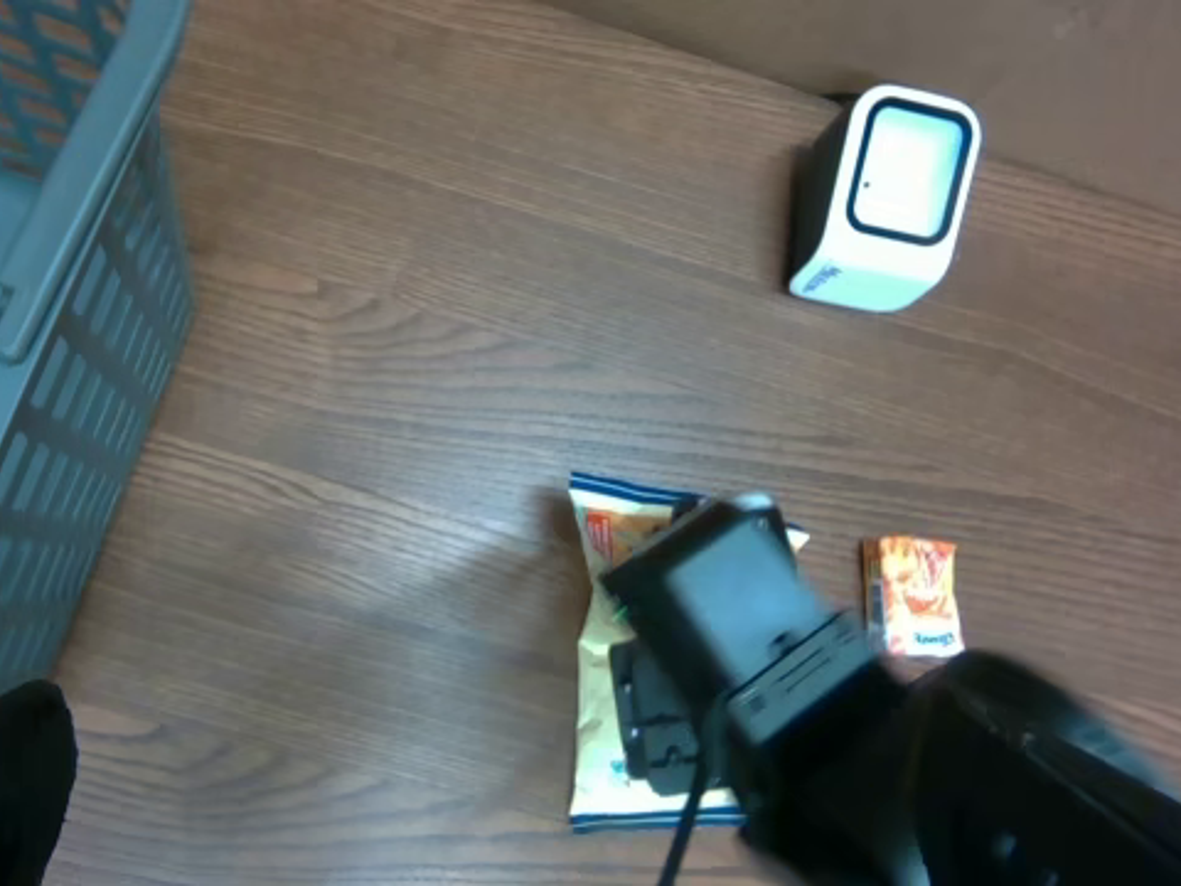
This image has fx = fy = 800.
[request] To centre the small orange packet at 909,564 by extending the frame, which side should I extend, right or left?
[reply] right
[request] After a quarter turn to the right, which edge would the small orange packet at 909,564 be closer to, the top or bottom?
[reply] bottom
